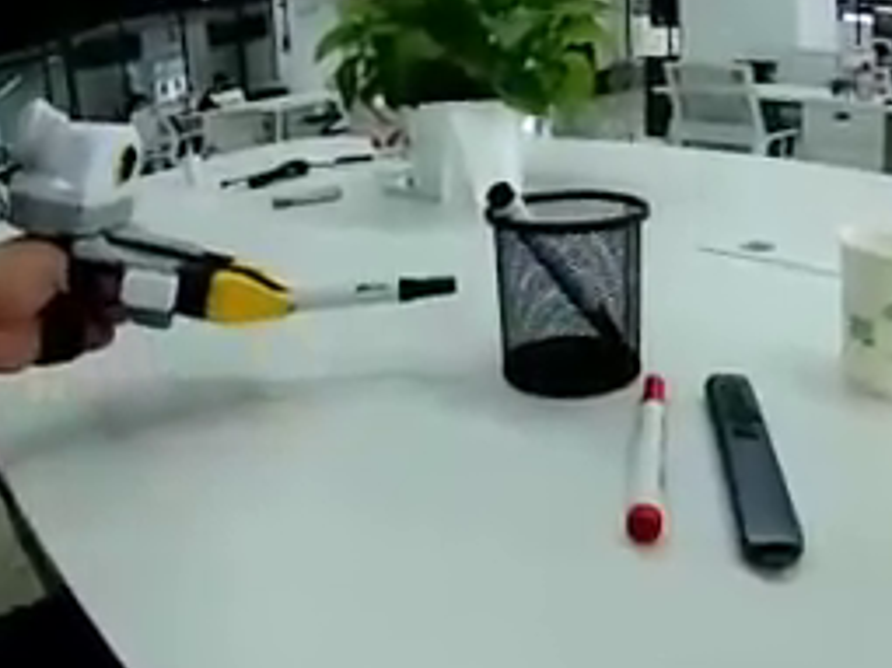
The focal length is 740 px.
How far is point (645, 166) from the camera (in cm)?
111.1
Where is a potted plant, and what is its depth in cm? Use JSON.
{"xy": [463, 50], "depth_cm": 76.1}
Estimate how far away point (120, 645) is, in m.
0.236
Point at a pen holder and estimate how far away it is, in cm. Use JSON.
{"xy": [564, 246], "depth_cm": 36.3}
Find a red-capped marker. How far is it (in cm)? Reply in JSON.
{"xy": [645, 508], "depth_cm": 28.2}
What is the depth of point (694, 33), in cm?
483.0
